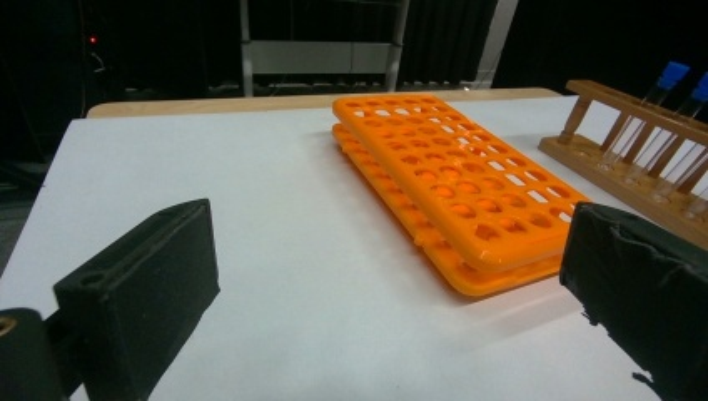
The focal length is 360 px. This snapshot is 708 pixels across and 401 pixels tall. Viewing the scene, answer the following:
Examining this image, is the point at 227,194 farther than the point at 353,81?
No

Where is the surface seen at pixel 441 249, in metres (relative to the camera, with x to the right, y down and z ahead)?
(0.058, 0.032, 0.242)

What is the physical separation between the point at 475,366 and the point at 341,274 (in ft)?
0.321

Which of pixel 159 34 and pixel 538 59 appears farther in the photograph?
pixel 159 34

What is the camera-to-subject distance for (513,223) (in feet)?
0.779

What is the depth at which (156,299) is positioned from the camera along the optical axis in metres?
0.068

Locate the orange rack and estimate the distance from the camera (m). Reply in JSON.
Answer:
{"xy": [455, 189], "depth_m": 0.258}

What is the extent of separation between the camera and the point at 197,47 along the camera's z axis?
1.497 meters

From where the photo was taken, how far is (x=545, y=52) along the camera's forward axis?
1.404 m

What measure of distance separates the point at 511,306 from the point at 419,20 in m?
2.414

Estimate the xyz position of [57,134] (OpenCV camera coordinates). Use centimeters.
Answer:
(-101.3, -22.9, 122.7)

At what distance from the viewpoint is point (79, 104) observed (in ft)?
4.013

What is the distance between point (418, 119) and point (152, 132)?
27.2cm

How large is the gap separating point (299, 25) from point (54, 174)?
193.2 cm

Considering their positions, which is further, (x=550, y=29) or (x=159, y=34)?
(x=159, y=34)

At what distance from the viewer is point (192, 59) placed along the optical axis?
1.540 metres

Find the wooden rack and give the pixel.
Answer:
[635, 139]

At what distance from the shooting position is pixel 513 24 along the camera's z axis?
4.832 feet

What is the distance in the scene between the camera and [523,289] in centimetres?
25.3
